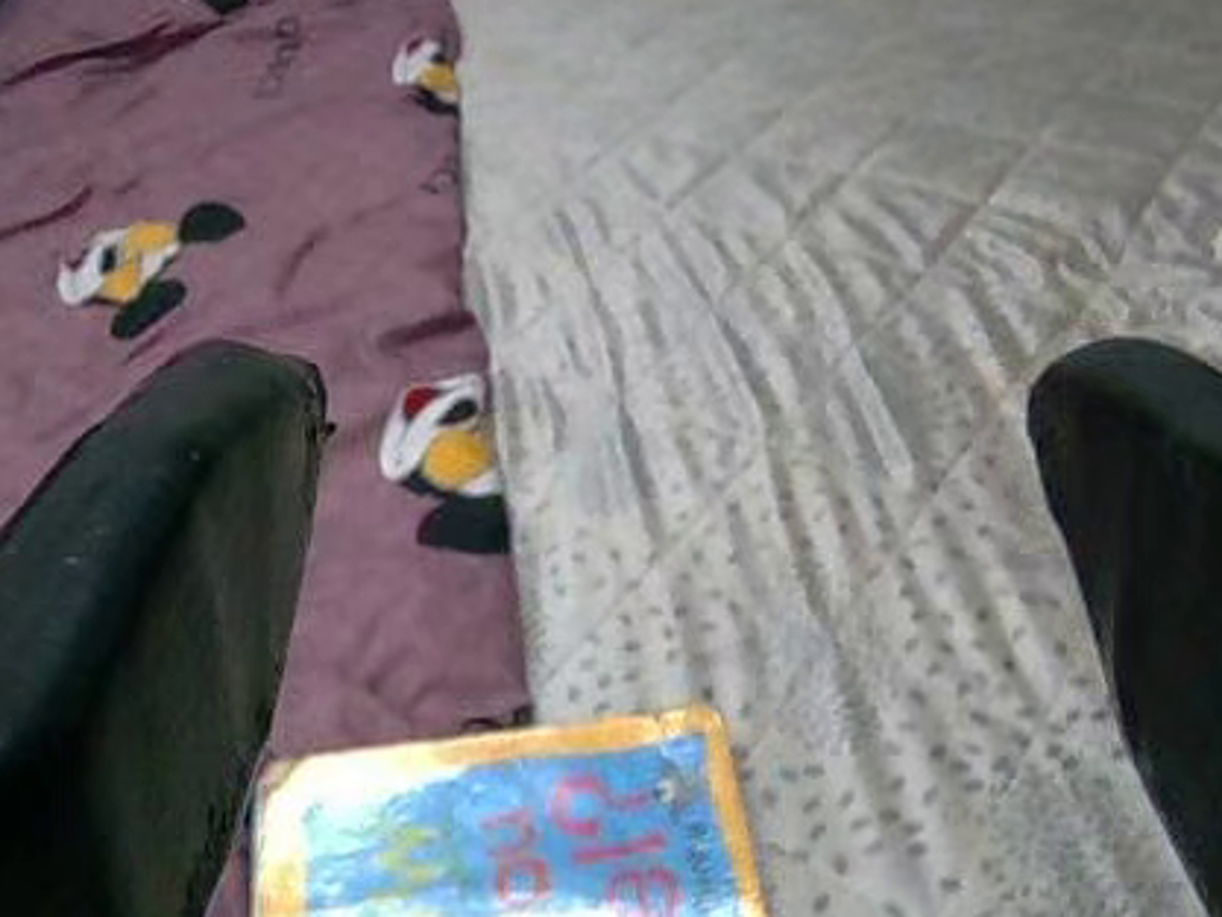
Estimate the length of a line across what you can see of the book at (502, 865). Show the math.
Real span ~ 18.6 cm
Edges: (253, 865), (754, 865)
Apparent span = 754 - 253 = 501 px
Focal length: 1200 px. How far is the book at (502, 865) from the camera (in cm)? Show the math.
Distance = focal length * real span / apparent span = 1200 * 18.6 / 501 = 44.6 cm
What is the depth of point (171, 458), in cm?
7.4
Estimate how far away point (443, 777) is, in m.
0.470
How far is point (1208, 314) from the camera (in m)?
0.691
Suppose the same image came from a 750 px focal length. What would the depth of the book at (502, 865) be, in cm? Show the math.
Distance = focal length * real span / apparent span = 750 * 18.6 / 501 = 27.8 cm
